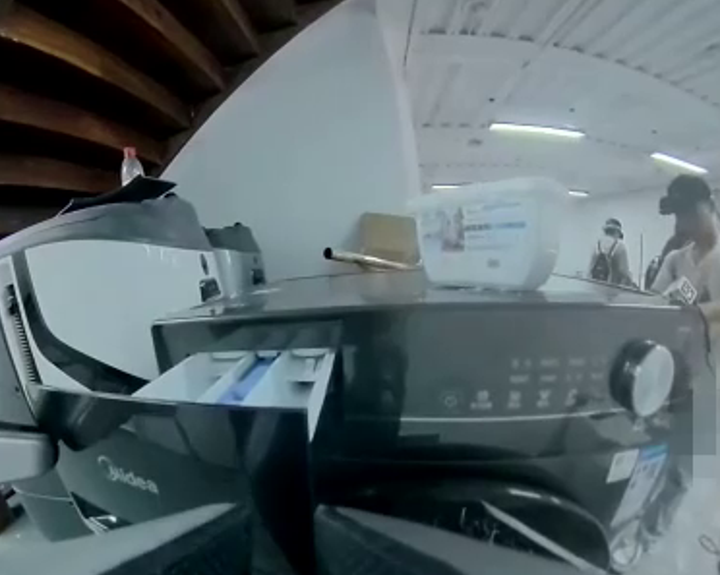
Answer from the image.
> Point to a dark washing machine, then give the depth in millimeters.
[492, 386], 222 mm
